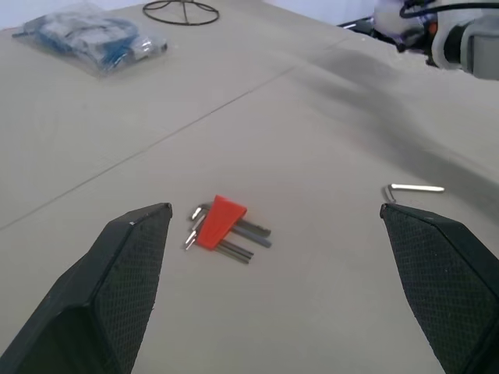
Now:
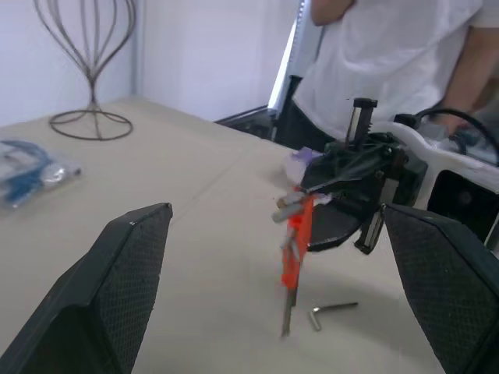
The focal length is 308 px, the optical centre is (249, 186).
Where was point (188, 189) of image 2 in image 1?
[269, 71]
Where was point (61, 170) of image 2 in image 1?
[150, 42]
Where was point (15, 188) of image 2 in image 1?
[110, 53]
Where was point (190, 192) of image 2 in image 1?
[271, 74]
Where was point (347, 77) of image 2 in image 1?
out of view
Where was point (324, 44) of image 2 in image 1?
out of view
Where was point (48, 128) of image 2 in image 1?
[142, 14]
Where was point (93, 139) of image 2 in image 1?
[181, 23]
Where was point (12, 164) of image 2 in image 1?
[107, 33]
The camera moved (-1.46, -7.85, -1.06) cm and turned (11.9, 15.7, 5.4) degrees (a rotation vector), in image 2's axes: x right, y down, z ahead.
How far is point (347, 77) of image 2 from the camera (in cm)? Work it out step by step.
In image 1: out of view, so can't triangulate
Depth by eye ~ 78.6 cm
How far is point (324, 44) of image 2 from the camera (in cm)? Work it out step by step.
In image 1: out of view, so can't triangulate
Depth by eye ~ 84.6 cm
